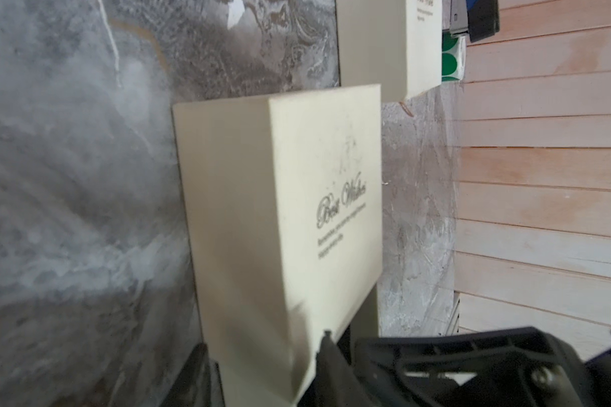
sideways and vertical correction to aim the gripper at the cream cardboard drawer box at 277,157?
Right by 0.003 meters, up by 0.053 meters

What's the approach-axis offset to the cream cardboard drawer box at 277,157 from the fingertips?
Roughly 0.009 meters

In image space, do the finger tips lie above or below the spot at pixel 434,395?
Above

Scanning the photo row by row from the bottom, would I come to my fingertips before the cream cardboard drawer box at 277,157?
Yes

